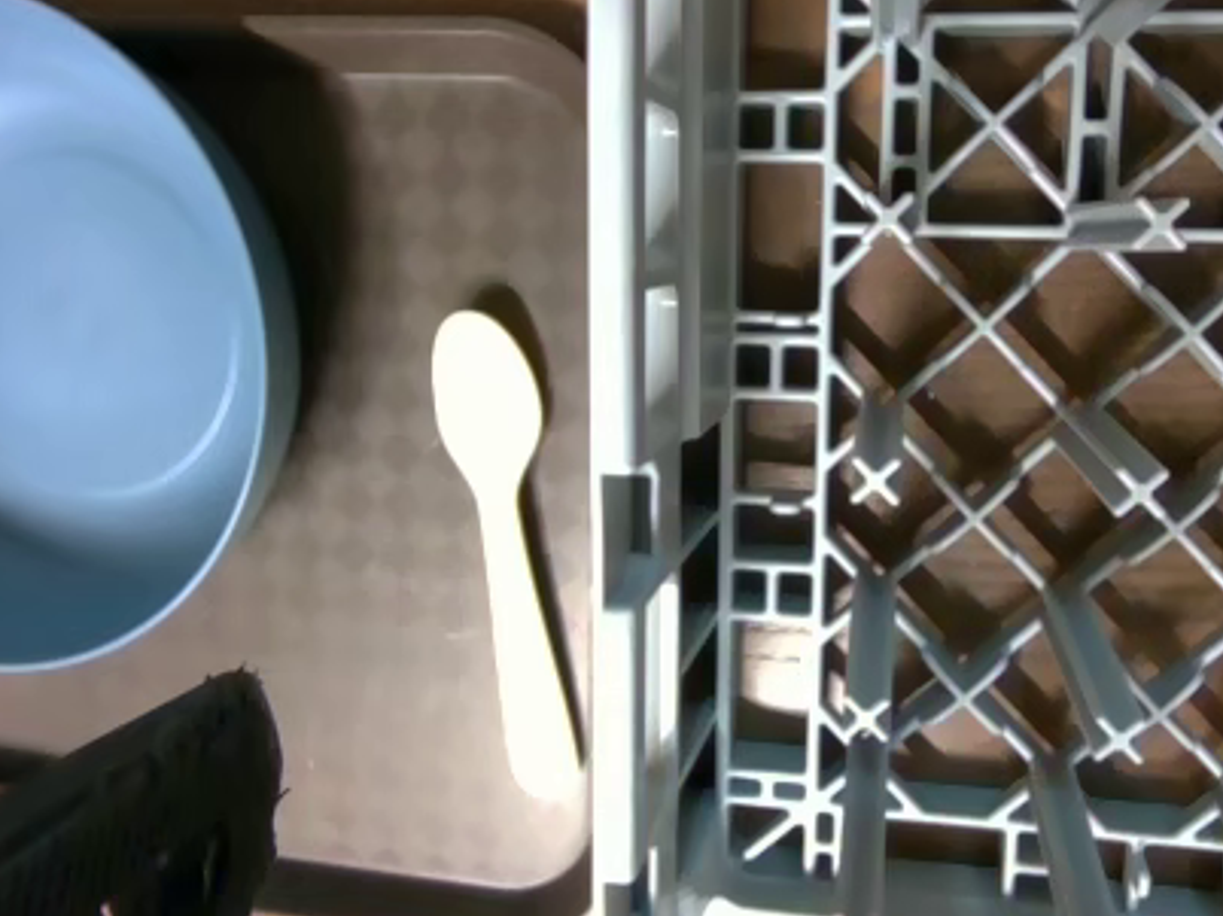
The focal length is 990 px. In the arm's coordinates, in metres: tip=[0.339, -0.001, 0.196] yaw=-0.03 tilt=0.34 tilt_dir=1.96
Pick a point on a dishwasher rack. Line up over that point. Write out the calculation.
Dishwasher rack: pixel (1148, 302)
Spot straight below the gripper: (841, 434)
Gap right in the picture ≈ 0.081 m
Gap up in the picture ≈ 0.038 m
Picture right, in the arm's axes = (cos(yaw), sin(yaw)) = (cos(-0.03), sin(-0.03)) = (1.000, -0.030)
Picture up, in the arm's axes = (-sin(yaw), cos(yaw)) = (0.030, 1.000)
Move = gap right × picture right + gap up × picture up = 0.081 × (1.000, -0.030) + 0.038 × (0.030, 1.000) = (0.082, 0.036) m
New position = tip + move = (0.339, -0.001) + (0.082, 0.036) = (0.421, 0.035) m
Length of the move = √(0.082² + 0.036²) = 0.090 m
Lined up already (within 0.02 m)? 0.090 ≥ 0.02, so no
